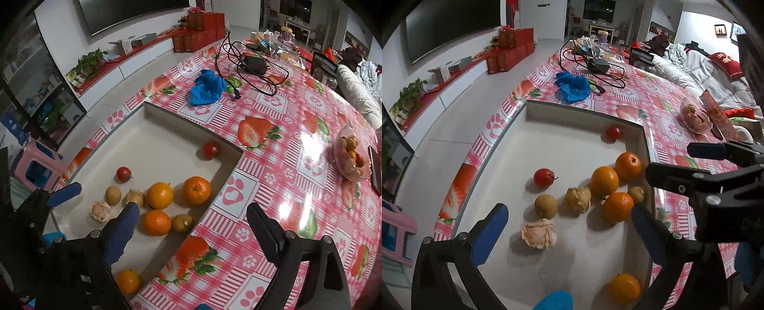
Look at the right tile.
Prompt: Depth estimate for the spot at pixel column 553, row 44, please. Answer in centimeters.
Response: 274.4 centimeters.

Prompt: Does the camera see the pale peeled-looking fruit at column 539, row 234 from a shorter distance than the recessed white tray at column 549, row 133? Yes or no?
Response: Yes.

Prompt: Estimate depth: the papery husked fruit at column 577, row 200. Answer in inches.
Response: 6.0 inches.

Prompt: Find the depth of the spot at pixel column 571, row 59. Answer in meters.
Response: 0.487 meters.

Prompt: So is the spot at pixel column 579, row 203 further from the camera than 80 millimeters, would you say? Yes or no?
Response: Yes.

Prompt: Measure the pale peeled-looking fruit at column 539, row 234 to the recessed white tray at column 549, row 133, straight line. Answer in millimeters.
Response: 160 millimeters.

